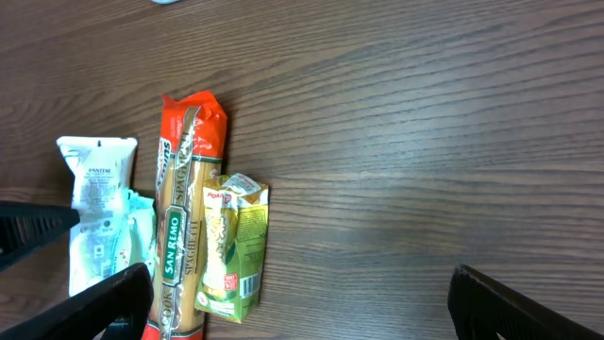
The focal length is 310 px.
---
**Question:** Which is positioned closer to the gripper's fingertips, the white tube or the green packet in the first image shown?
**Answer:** green packet

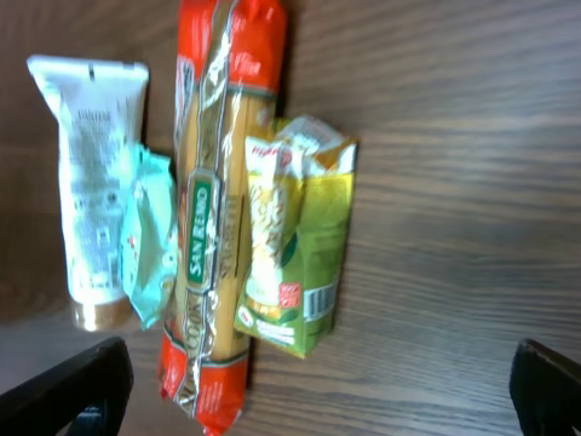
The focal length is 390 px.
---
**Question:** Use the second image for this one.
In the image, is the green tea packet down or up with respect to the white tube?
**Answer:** down

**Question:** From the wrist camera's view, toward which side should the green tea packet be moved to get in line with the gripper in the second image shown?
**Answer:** right

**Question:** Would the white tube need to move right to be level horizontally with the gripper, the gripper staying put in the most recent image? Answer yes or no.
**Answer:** Yes

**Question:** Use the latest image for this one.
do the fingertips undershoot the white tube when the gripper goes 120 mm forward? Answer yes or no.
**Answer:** Yes

